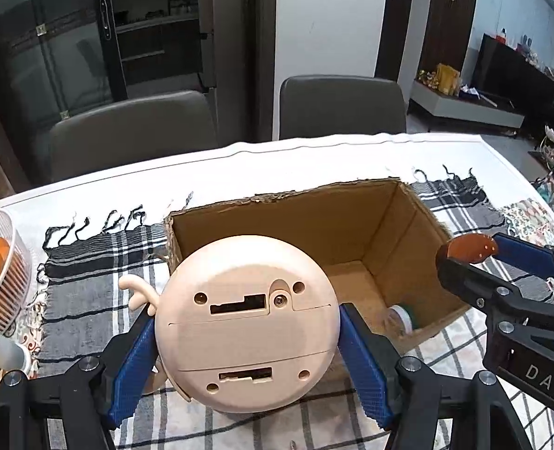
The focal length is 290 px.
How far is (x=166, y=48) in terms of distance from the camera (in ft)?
8.203

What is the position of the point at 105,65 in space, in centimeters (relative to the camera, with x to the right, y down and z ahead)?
(-79.0, -77.4, 102.6)

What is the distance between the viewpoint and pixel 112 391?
60 millimetres

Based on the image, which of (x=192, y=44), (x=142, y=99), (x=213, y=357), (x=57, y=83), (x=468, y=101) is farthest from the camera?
(x=192, y=44)

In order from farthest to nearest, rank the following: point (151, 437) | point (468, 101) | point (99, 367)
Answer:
point (468, 101)
point (151, 437)
point (99, 367)

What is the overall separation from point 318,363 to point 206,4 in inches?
62.07

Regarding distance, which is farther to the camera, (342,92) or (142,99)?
(342,92)

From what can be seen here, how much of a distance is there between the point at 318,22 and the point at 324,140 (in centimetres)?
93.7

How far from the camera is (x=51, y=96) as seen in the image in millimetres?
1014

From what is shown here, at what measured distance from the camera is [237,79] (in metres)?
1.451

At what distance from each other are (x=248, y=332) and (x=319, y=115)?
638mm

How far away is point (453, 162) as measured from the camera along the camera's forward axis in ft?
2.020

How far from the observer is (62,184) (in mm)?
477

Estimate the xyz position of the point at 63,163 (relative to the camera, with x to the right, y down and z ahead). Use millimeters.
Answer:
(-451, -136, 476)

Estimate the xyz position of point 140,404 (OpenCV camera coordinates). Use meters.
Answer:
(-0.143, 0.193, 0.238)

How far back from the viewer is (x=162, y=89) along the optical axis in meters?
2.526

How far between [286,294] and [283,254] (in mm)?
14

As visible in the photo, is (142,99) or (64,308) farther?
(142,99)

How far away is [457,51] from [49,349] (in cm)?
345.7

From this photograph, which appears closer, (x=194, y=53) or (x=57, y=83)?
(x=57, y=83)

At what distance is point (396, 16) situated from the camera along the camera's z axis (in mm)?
2237

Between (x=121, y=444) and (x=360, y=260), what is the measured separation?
1.226 feet

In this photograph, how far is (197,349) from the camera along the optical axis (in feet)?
0.294
